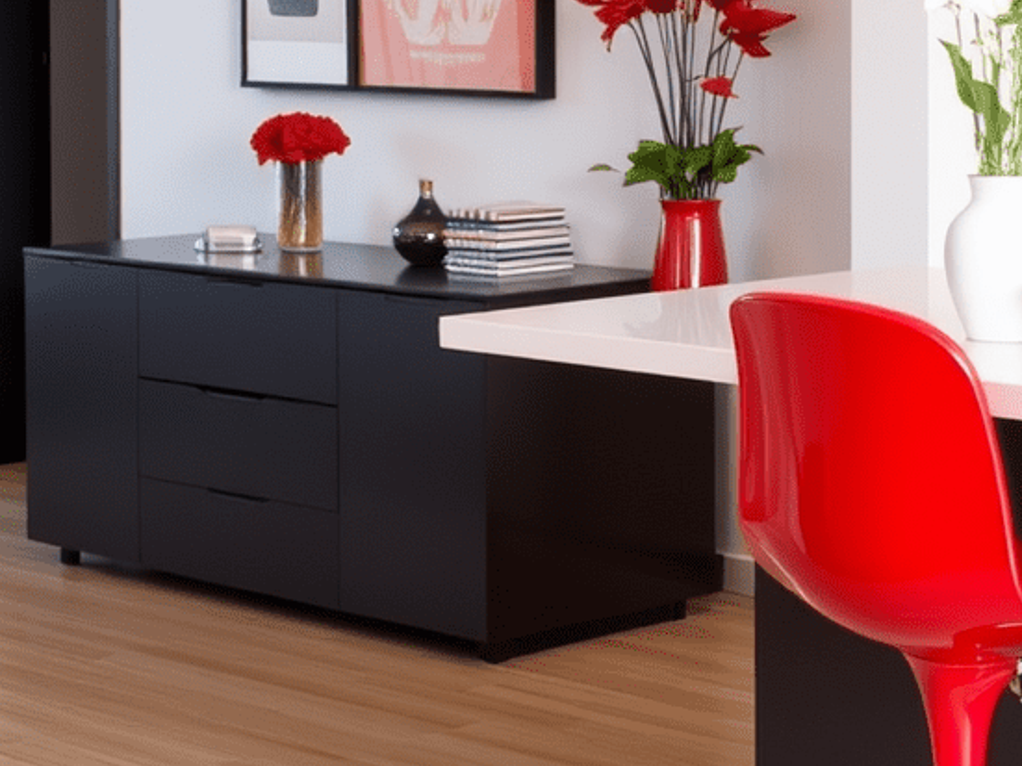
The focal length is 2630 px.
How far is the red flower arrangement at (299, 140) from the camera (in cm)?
602.7
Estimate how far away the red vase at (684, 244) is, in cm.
542.6
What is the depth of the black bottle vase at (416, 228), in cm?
583.6
